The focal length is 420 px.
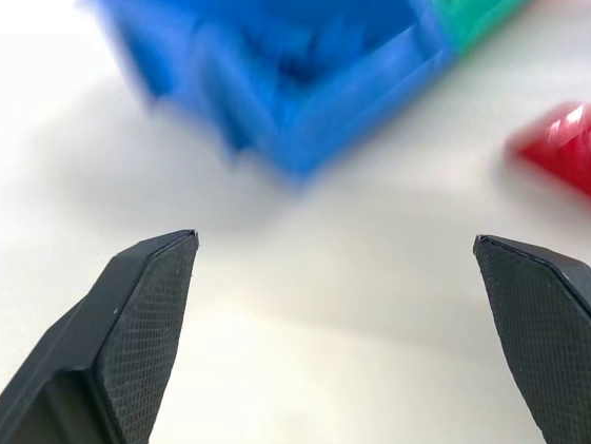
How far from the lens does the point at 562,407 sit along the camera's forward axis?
0.067 m

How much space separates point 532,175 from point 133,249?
0.184 meters

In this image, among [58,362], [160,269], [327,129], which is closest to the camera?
[58,362]

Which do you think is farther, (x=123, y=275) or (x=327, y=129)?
(x=327, y=129)

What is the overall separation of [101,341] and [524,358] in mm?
75

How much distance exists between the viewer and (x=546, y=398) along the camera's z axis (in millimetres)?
71

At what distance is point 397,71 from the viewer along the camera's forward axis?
0.193 m

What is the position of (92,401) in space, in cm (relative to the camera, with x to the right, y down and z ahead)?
(-2.9, 2.5, 5.9)

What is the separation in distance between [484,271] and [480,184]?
4.33 inches

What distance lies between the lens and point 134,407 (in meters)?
0.067

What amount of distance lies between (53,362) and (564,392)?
7.9cm

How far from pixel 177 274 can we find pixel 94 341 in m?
0.030

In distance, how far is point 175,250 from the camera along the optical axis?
0.088m

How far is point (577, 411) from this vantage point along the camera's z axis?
6.4 centimetres

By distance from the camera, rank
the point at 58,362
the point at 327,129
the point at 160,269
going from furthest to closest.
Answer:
the point at 327,129 > the point at 160,269 > the point at 58,362

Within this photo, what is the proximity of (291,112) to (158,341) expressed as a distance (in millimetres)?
118

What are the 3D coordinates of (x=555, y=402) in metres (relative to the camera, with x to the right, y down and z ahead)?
(0.044, 0.031, 0.069)

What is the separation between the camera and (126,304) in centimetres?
6.6

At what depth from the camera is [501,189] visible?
0.190 metres

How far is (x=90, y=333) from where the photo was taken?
0.061 meters

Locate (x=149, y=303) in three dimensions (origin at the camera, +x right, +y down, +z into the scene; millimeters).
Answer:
(-25, 14, 73)

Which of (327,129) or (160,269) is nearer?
(160,269)
